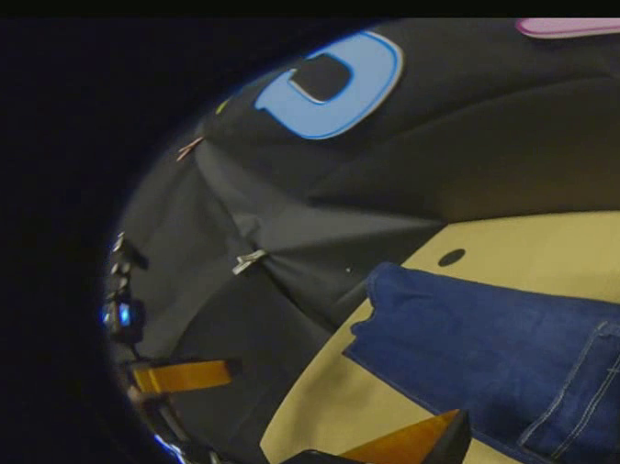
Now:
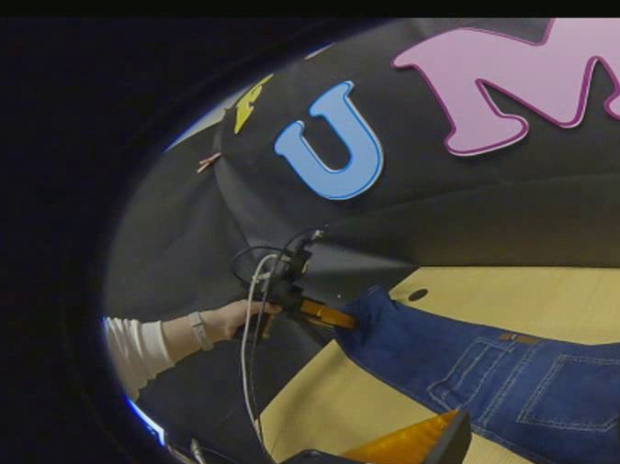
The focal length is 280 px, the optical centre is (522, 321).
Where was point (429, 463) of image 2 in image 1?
on the gripper
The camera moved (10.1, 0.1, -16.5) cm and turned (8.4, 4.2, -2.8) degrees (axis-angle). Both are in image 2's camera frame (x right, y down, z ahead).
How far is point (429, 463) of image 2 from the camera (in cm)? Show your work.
Match in image 1: it moves with the camera, so can't triangulate
Depth by eye ≈ 8.9 cm
